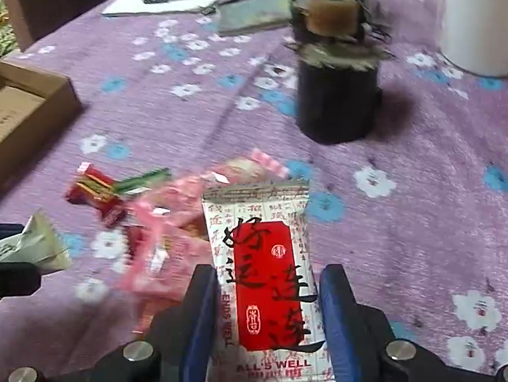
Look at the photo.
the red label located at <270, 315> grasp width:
20 mm.
